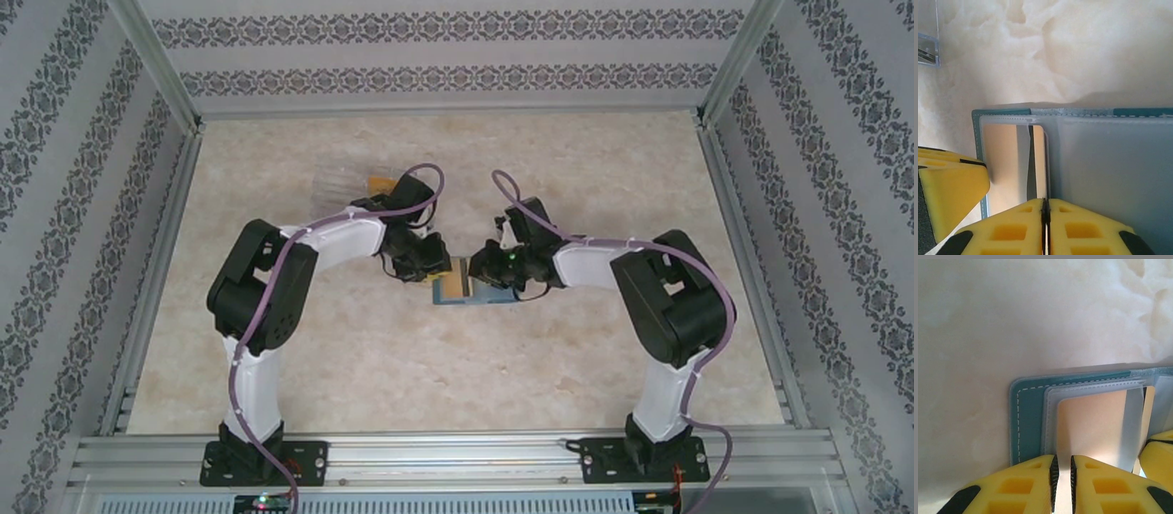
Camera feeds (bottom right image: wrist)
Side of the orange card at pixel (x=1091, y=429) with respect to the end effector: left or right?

right

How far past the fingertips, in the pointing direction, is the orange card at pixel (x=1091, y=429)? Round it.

1 cm

